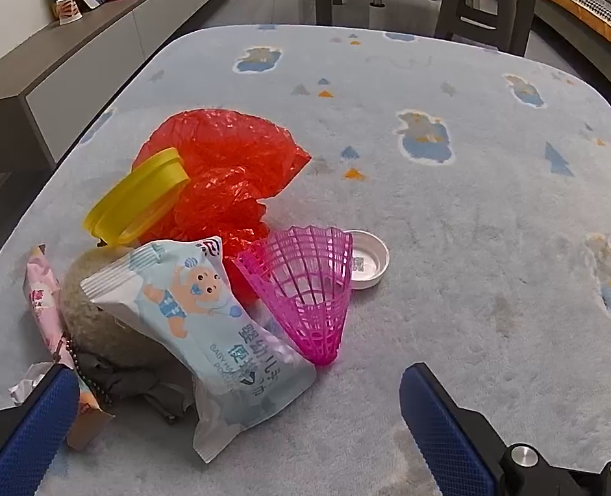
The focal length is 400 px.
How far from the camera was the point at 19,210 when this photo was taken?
0.918 m

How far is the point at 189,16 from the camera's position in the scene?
4.495 feet

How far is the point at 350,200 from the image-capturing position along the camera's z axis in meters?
0.299

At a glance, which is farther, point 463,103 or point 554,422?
point 463,103

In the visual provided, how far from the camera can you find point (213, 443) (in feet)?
0.574

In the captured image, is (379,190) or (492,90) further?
(492,90)

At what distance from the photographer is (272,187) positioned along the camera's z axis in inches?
9.76

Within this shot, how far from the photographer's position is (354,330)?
228 millimetres

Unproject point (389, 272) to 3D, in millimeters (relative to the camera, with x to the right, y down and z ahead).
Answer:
(55, 16, 256)

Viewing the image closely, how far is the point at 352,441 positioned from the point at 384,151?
241 millimetres

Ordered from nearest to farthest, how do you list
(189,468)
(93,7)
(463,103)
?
(189,468) → (463,103) → (93,7)

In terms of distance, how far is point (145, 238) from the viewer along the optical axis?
0.719 feet

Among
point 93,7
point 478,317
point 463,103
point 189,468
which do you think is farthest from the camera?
point 93,7

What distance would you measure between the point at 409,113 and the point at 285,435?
32.6 centimetres

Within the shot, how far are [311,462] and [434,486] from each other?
0.066m

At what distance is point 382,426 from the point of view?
7.54 inches

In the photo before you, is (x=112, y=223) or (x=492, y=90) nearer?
(x=112, y=223)

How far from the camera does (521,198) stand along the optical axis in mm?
309

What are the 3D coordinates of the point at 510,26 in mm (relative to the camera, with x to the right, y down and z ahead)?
(820, -840, 1219)

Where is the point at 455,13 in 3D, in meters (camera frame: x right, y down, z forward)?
(0.641, -0.934, 1.333)

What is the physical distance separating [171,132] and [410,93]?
0.286 m

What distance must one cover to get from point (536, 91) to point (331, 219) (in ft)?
1.298

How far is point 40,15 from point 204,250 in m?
1.272
